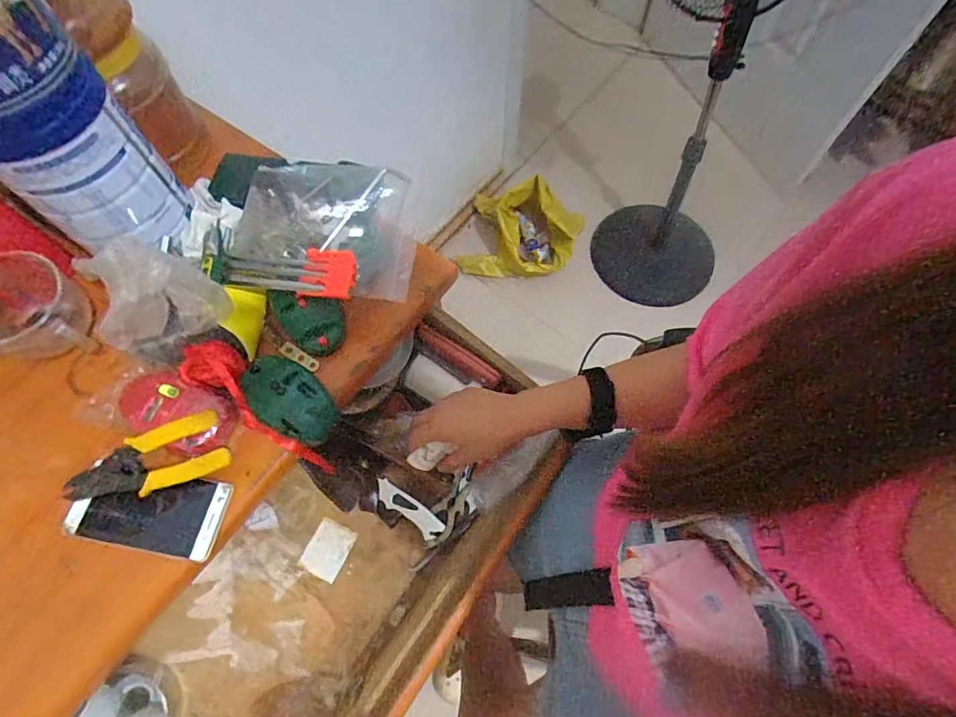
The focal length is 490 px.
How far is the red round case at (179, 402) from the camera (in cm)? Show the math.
Edges: (123, 389), (230, 436)
Actual size ≈ 11.5 cm
Apparent size = √((230 - 123)² + (436 - 389)²) = 117 px
Depth = focal length × actual size / apparent size = 490 × 11.5 / 117 = 48.2 cm
